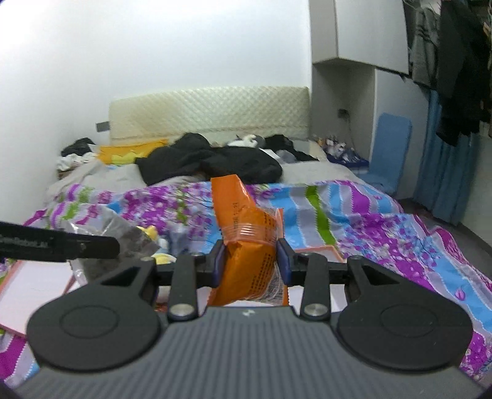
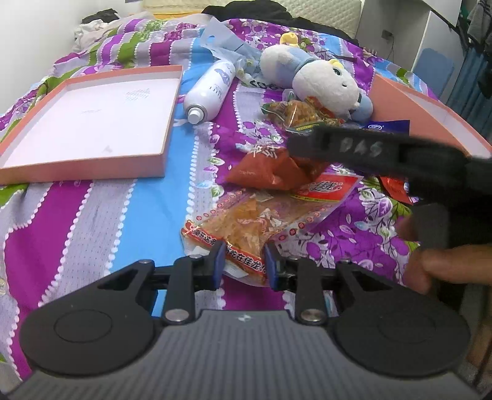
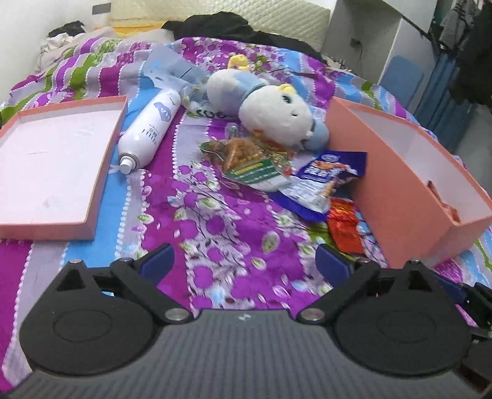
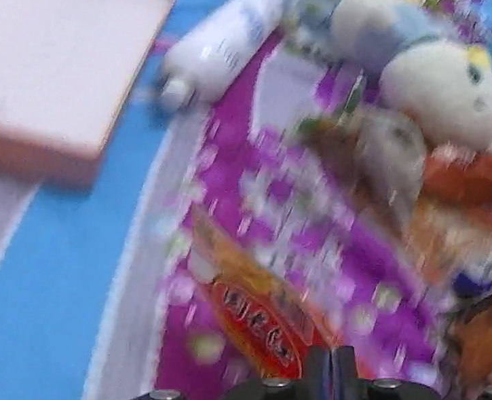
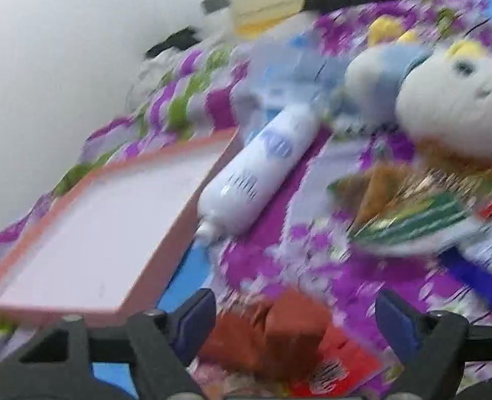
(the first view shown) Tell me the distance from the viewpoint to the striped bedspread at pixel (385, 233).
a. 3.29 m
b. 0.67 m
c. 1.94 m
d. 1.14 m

b.

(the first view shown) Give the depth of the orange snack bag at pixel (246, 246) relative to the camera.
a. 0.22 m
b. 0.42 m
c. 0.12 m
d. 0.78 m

c.

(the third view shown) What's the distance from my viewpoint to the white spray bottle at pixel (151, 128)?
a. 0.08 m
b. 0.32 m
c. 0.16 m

b.

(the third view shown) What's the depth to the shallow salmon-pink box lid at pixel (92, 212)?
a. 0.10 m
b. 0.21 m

b.

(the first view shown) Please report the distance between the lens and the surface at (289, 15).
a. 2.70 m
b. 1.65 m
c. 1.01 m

b.

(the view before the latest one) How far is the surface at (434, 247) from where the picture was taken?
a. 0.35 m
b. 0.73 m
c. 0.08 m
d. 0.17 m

a.

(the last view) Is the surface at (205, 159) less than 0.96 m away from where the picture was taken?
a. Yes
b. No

a.

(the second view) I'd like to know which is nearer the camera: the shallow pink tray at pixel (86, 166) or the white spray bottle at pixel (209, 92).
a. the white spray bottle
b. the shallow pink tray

b.

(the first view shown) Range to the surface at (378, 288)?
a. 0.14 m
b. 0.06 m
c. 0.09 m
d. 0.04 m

b.

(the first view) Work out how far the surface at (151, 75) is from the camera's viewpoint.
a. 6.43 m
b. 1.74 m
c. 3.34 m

b.

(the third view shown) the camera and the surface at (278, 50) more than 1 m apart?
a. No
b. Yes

a.

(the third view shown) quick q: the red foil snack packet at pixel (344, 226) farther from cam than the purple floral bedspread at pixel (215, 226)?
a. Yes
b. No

a.

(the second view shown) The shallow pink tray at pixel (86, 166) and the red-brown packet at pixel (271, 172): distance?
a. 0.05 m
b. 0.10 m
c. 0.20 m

c.

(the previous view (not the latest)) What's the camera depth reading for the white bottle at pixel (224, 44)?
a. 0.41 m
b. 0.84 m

a.

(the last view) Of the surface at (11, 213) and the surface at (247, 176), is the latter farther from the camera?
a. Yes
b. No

b.

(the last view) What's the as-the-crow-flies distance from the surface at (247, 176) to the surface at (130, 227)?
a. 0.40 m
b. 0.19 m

b.

